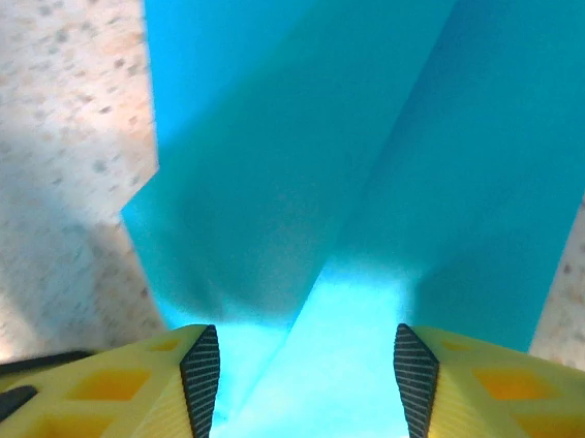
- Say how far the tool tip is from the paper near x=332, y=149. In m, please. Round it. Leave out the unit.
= 0.04
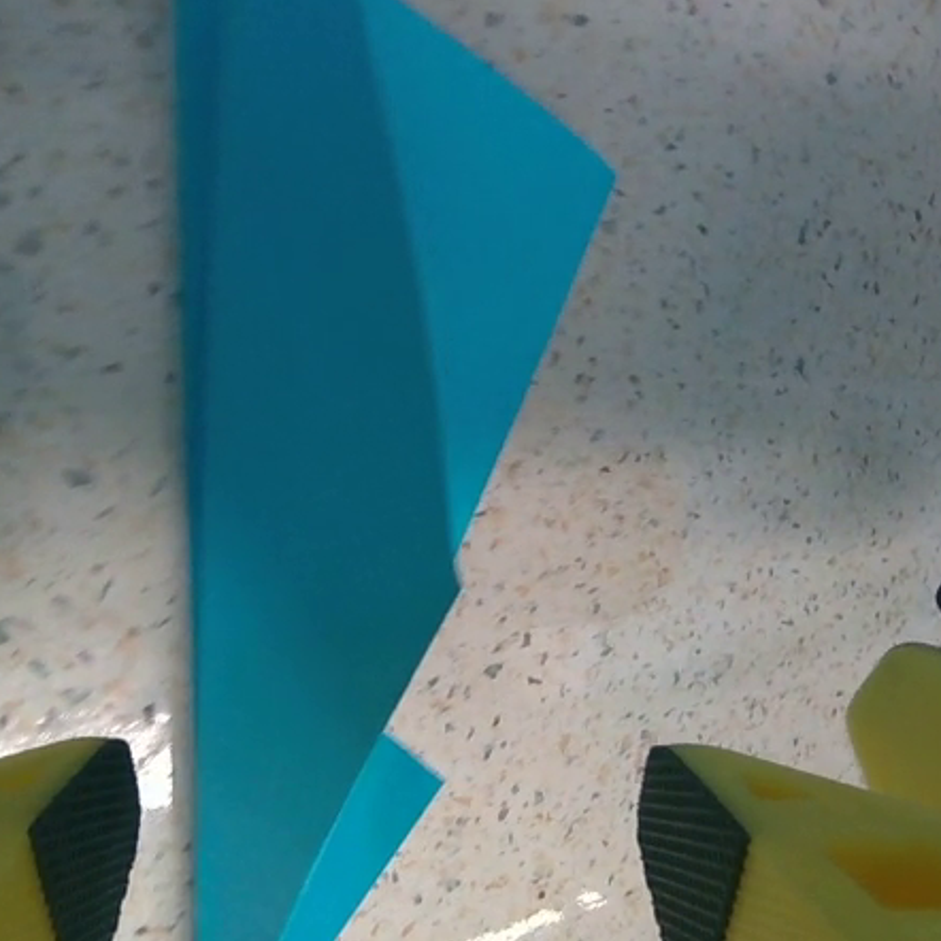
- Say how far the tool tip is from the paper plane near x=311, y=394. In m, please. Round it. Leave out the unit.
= 0.07
